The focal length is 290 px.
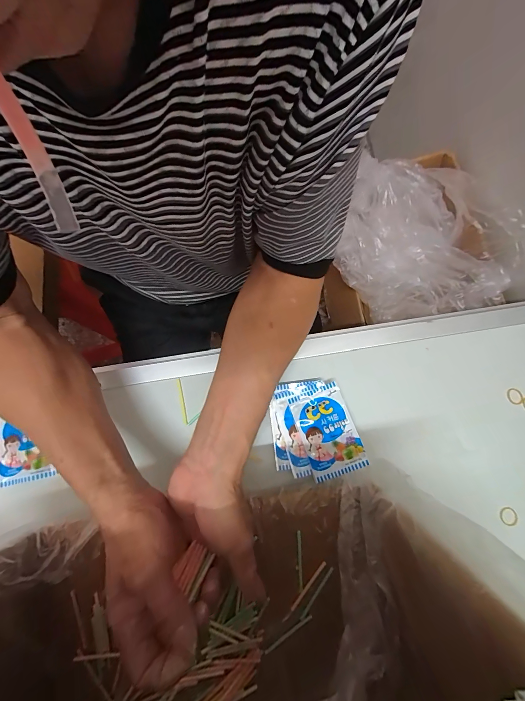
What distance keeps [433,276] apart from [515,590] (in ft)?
1.940

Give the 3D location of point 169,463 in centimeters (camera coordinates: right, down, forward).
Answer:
(-12.0, 14.5, 37.6)

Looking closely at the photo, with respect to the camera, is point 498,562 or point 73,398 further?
point 73,398

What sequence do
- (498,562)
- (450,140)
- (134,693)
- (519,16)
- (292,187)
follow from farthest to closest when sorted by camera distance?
(450,140), (519,16), (134,693), (292,187), (498,562)

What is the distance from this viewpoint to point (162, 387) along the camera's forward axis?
40.3 cm

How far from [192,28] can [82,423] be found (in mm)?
300

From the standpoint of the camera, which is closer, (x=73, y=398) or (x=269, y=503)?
(x=73, y=398)

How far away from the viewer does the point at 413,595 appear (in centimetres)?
23.1

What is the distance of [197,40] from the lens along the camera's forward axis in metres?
0.146

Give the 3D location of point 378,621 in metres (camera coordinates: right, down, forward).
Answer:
(0.095, 0.223, 0.241)

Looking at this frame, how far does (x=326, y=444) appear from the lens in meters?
0.356

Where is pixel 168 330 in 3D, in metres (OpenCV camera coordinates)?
(-0.168, -0.035, 0.522)

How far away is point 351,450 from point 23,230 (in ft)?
1.310

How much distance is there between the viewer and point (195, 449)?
0.886 feet

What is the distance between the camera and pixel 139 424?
39.6 cm

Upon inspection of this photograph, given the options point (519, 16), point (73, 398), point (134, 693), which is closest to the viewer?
point (73, 398)

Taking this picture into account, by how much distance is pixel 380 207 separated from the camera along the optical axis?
0.657 metres

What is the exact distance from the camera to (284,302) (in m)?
0.299

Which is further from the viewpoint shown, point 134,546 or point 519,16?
point 519,16

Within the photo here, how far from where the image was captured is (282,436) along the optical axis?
0.367 meters

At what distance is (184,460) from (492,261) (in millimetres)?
694

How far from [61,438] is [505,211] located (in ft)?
2.512

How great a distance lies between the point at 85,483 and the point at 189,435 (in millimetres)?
138
